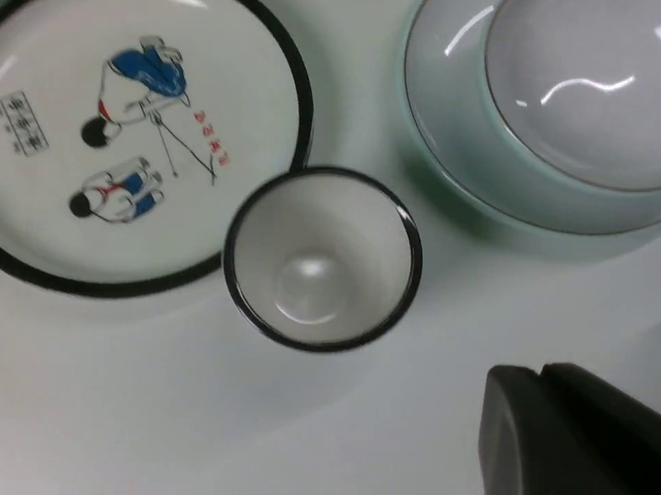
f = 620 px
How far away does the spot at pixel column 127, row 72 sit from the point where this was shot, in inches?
12.8 in from the camera.
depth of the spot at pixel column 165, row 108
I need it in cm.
It's about 32.3 cm away.
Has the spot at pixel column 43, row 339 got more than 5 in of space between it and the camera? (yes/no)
yes
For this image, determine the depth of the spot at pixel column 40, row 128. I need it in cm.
I'd estimate 31.4 cm.
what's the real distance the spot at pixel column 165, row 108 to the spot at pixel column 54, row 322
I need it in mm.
About 123 mm apart.
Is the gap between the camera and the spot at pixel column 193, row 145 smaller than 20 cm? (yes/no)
no
